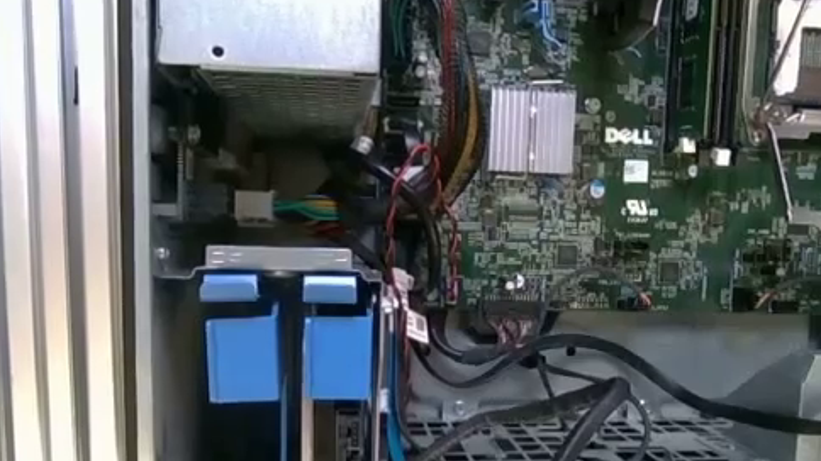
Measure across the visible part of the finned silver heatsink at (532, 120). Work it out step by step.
Physical span ≈ 4.4 cm
Opposite edges: (531, 174), (533, 86)
Span in pixels = √((533 - 531)² + (174 - 86)²) = 88 px
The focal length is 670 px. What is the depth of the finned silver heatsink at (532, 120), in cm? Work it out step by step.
Depth = focal length · physical span / span in pixels = 670 · 4.4 / 88 = 33.5 cm
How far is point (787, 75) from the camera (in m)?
0.354
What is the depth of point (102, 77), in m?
0.341
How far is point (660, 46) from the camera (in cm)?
34.5
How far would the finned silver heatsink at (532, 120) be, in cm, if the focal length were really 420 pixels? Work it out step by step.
Depth = focal length · physical span / span in pixels = 420 · 4.4 / 88 = 21.0 cm
